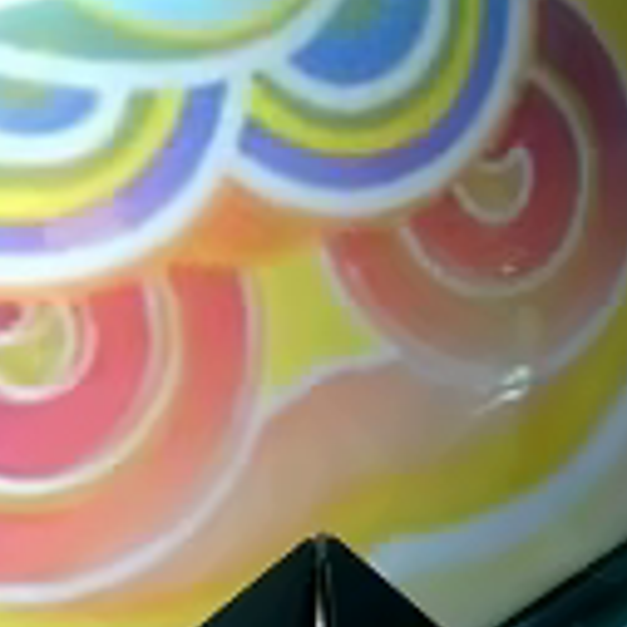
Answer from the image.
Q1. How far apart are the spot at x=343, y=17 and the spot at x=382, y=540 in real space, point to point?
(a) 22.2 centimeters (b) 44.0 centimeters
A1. (a)

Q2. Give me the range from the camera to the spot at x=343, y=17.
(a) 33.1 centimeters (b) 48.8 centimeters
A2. (b)

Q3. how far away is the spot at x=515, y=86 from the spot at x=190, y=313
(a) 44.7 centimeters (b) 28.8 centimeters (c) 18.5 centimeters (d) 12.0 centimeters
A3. (c)

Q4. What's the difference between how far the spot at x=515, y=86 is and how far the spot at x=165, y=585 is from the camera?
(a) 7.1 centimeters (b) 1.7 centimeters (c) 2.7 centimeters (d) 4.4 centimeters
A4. (a)

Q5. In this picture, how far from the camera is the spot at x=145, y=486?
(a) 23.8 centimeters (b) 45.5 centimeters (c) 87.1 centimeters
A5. (b)

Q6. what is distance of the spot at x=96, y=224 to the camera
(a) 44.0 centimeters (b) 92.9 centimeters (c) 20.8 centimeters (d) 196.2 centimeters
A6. (a)

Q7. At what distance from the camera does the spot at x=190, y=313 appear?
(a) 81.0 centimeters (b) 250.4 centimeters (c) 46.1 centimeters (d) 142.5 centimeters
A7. (c)

